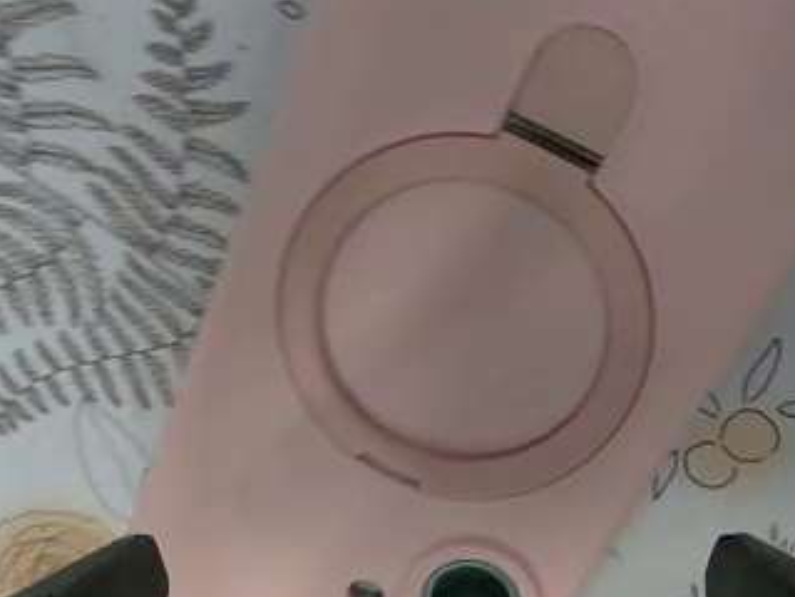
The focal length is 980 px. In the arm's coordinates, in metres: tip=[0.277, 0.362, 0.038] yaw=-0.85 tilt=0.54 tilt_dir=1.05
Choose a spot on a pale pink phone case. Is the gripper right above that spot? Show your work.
Pale pink phone case: pixel (604, 60)
Going straight down, the gripper lands at: (445, 524)
Error right in the picture: about 0.022 m
Error up in the picture: about 0.072 m
Picture right, in the arm's axes = (cos(yaw), sin(yaw)) = (cos(-0.85), sin(-0.85)) = (0.660, -0.751)
Picture up, in the arm's axes = (-sin(yaw), cos(yaw)) = (0.751, 0.660)
Move = error right * picture right + error up * picture up = 0.022 * (0.660, -0.751) + 0.072 * (0.751, 0.660) = (0.069, 0.031) m
Goal = tip + move = (0.277, 0.362) + (0.069, 0.031) = (0.346, 0.393) m
Length of the move = sqrt(0.069^2 + 0.031^2) = 0.076 m
Lined up (within 0.02 m)? 0.076 >= 0.02, so no
